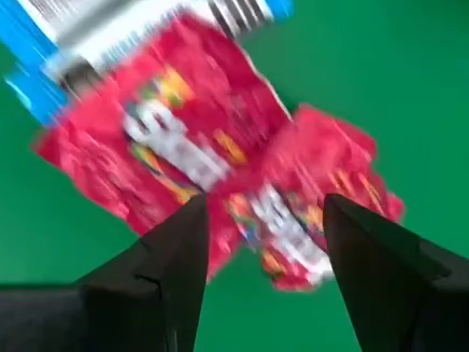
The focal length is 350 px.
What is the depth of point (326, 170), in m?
0.127
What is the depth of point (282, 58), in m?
0.130
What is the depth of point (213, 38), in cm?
11.1
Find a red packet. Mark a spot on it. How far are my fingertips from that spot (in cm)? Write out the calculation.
Where the fingertips would meet: at (264, 215), depth ≈ 10.9 cm
Red packet: at (181, 118), depth ≈ 11.5 cm
Ahead = object depth - fingertip depth = 11.5 - 10.9 = 0.6 cm
Right of the fingertips ≈ -2.7 cm
Down from the fingertips ≈ -3.1 cm
Total distance = √(ahead² + right² + down²) = √(0.6² + (-2.7)² + (-3.1)²) = 4.2 cm
